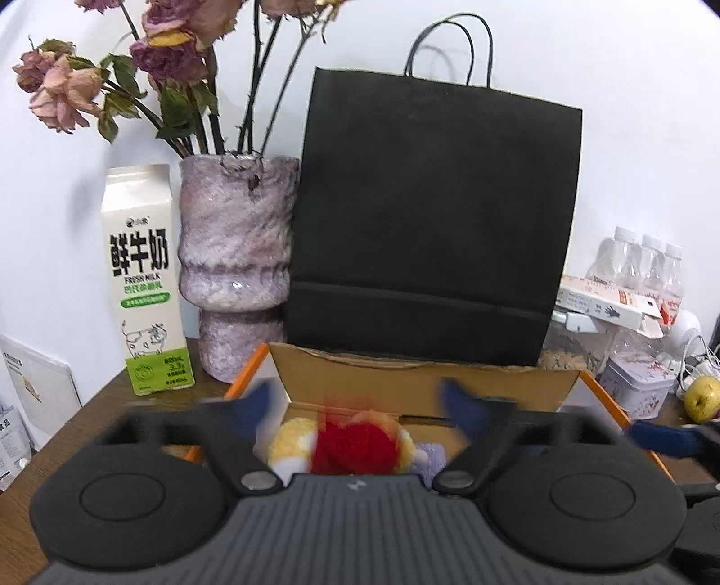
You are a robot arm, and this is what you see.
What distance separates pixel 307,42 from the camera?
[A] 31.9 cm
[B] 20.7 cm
A

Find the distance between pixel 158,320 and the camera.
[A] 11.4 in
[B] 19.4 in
A

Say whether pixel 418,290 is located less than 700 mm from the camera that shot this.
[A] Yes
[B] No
A

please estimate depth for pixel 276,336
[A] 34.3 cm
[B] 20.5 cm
A

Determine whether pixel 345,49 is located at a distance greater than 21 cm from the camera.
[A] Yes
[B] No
A

